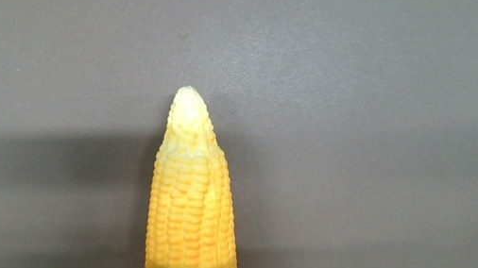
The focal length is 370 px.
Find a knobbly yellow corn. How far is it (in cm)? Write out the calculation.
Location: (191, 243)
Endpoints: (146, 233), (233, 233)
Span in the image = 233 - 146 = 87 px
Real span ≈ 4.1 cm
Distance = focal length * real span / span in the image = 370 * 4.1 / 87 = 17.4 cm
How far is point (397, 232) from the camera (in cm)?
20.9
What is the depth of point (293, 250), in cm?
21.0
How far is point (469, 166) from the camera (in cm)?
20.5
